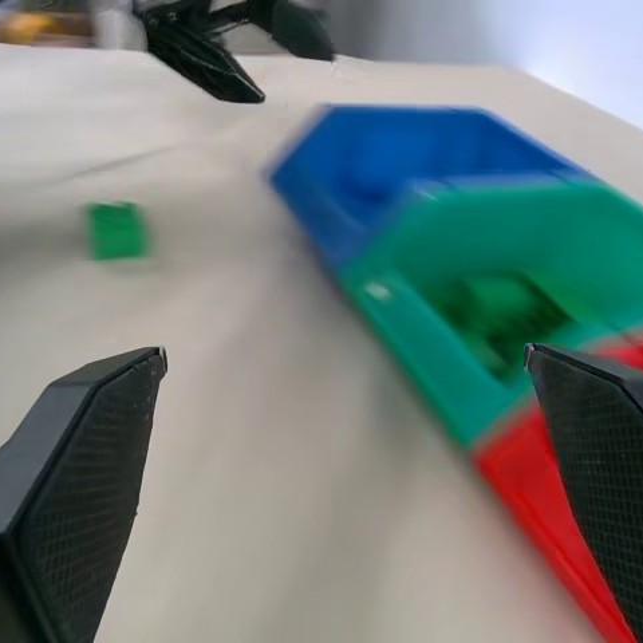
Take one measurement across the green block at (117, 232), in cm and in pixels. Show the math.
Real size ~ 3.7 cm
Endpoints: (117, 202), (117, 259)
Size in pixels = 259 - 202 = 57 px
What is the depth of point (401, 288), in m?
0.276
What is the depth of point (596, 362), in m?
0.084
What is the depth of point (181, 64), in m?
0.308
